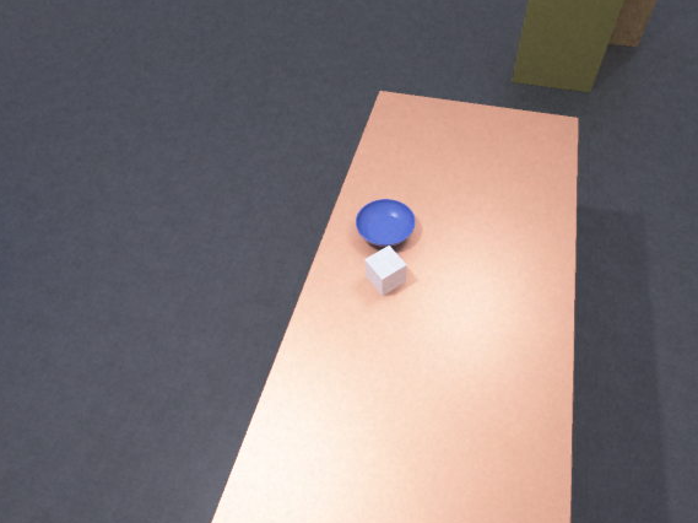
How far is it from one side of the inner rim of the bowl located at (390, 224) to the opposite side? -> Around 0.127 m
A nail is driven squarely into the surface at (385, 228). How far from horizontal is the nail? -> Around 90°
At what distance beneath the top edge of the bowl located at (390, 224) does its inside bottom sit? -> Around 0.027 m
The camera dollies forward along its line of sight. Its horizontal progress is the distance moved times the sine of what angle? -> Around 37°
